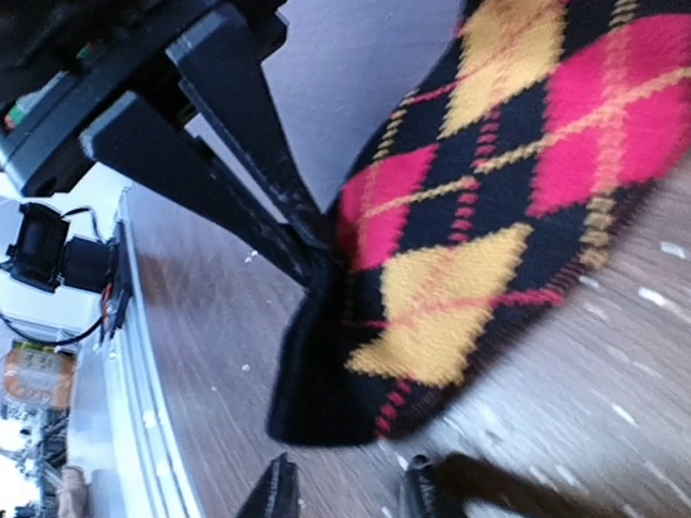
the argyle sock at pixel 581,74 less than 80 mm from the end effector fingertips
No
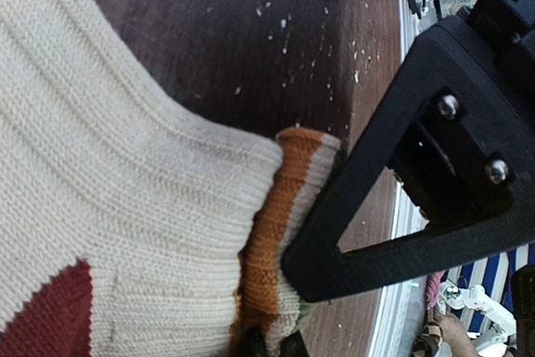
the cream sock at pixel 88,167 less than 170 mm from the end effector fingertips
Yes
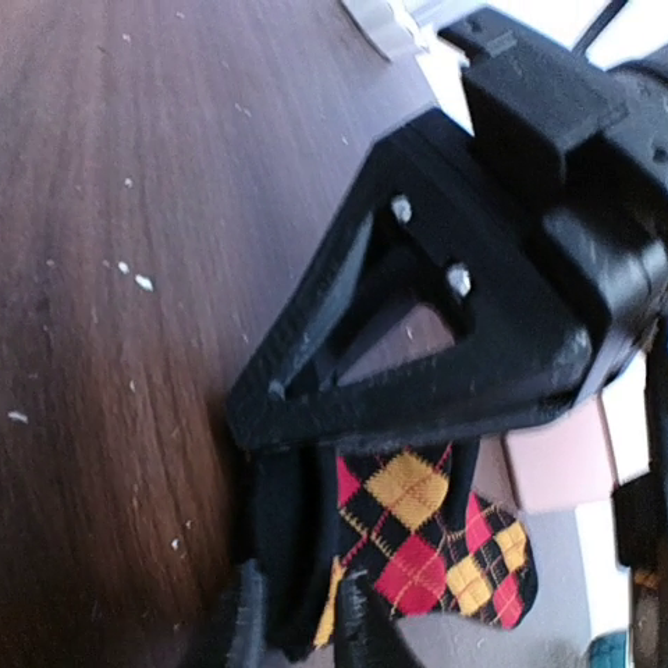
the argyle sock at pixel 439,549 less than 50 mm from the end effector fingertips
No
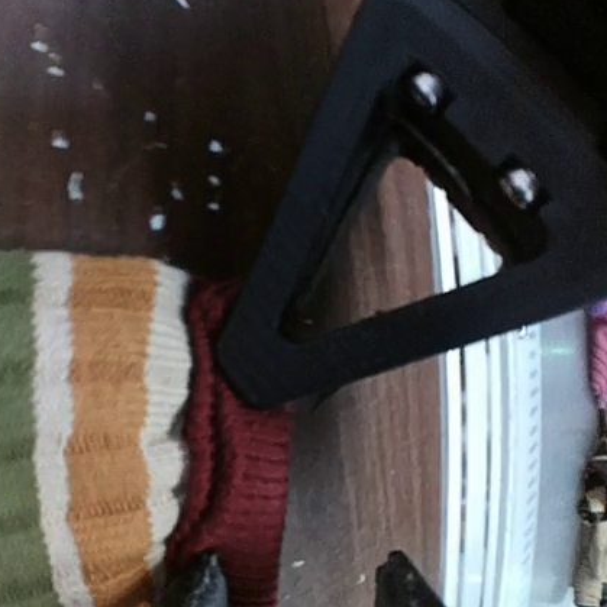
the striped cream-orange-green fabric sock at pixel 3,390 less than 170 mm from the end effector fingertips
Yes
